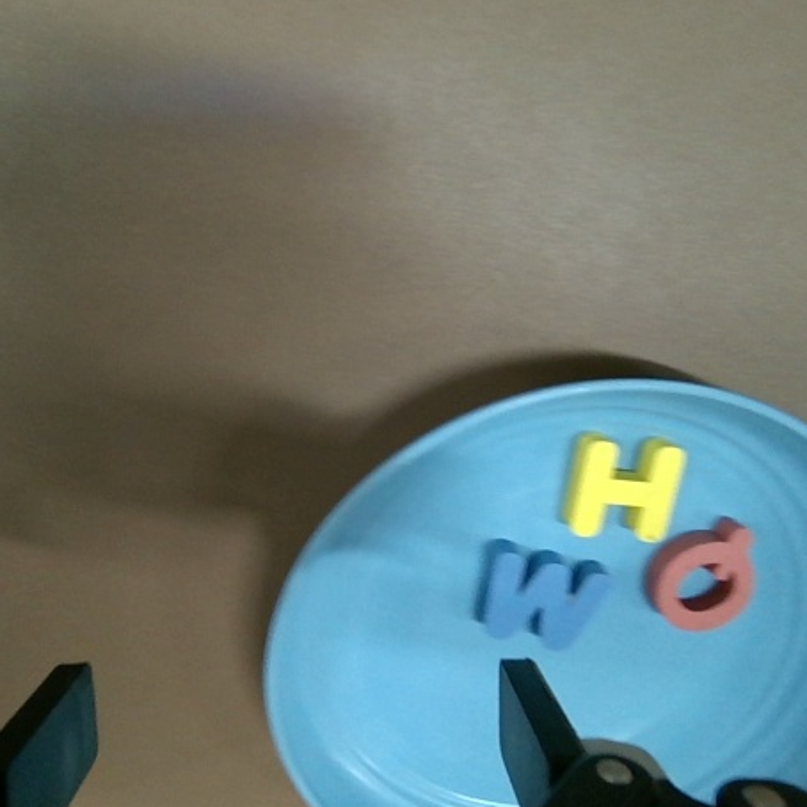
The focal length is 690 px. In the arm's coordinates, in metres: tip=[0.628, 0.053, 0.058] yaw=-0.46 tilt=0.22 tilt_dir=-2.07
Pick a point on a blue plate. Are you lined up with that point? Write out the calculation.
Blue plate: at (381, 665)
Where the gripper would land: (305, 582)
Error right in the picture ≈ 0.024 m
Error up in the picture ≈ -0.043 m
Picture right, in the arm's axes = (cos(yaw), sin(yaw)) = (cos(-0.46), sin(-0.46)) = (0.896, -0.444)
Picture up, in the arm's axes = (-sin(yaw), cos(yaw)) = (0.444, 0.896)
Move = error right * picture right + error up * picture up = 0.024 * (0.896, -0.444) + (-0.043) * (0.444, 0.896) = (0.002, -0.049) m
New position = tip + move = (0.628, 0.053) + (0.002, -0.049) = (0.630, 0.004) m
Length of the move = sqrt(0.002^2 + (-0.049)^2) = 0.049 m
Lined up (within 0.02 m)? 0.049 >= 0.02, so no
